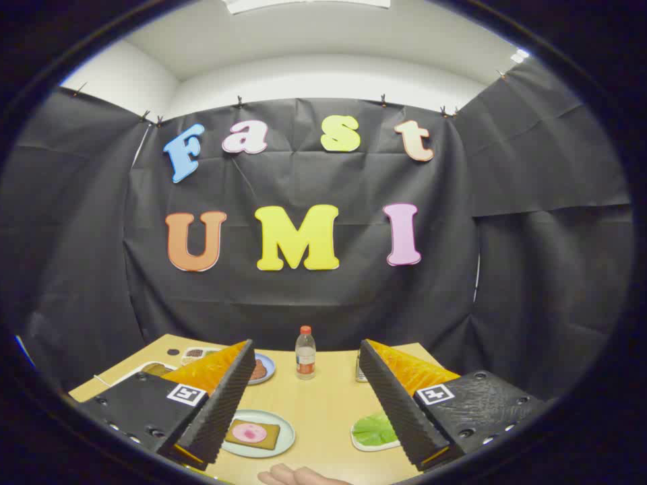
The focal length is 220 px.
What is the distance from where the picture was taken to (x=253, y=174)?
916 millimetres

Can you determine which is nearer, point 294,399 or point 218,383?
point 218,383

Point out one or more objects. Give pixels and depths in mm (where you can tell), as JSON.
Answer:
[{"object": "bread", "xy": [253, 434]}, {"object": "light wooden bench", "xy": [319, 404], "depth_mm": 432}, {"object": "leafy greens", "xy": [374, 428]}, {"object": "small clear bottle", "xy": [305, 353]}]

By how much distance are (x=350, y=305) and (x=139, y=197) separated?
1.244 metres

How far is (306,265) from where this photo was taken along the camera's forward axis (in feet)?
3.002

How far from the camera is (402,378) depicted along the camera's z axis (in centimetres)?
8.5

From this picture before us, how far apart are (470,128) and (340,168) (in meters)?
0.841

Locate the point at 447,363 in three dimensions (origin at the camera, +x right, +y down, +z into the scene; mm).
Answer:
(697, 754, 860)

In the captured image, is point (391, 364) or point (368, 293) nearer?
point (391, 364)

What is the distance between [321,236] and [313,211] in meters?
0.132

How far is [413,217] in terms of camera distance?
0.929 m

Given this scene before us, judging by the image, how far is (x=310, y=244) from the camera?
36.19 inches

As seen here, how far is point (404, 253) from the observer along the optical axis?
3.017ft

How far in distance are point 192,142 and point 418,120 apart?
1.275 m

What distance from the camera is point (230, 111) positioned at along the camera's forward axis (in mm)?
932

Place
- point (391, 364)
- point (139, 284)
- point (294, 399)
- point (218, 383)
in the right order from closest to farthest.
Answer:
1. point (218, 383)
2. point (391, 364)
3. point (294, 399)
4. point (139, 284)

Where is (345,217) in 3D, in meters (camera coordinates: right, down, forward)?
(0.095, -0.122, 0.930)

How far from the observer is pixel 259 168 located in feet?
3.015
